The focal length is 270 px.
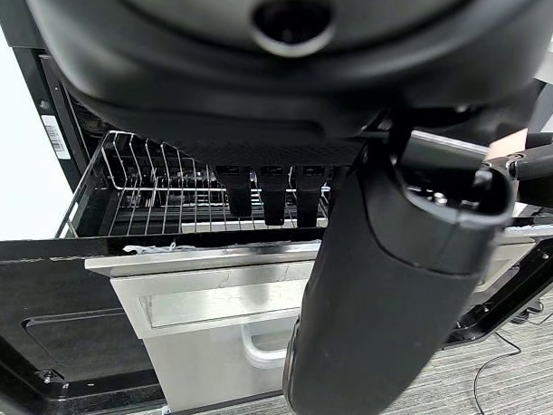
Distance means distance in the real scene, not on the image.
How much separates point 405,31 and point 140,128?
2.39 inches

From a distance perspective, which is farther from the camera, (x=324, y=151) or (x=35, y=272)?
(x=35, y=272)

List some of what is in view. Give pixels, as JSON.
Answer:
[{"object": "rack", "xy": [137, 183]}]

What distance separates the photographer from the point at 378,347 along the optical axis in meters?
0.079

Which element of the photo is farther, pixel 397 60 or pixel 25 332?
pixel 25 332

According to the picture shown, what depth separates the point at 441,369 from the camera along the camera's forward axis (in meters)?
0.729

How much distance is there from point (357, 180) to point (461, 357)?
0.969 metres

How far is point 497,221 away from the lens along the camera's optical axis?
58 mm

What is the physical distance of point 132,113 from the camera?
0.065 m

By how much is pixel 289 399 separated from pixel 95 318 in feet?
0.675

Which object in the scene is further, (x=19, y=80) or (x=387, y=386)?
(x=19, y=80)

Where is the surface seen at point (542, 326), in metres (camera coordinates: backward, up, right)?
(-0.849, -0.401, 0.896)

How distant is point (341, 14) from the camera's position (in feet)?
0.157

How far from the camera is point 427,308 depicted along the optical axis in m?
0.069

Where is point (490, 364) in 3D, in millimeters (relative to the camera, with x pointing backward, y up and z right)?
(-746, -458, 623)

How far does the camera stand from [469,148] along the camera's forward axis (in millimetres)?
60

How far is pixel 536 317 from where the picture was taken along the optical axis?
87.2 centimetres
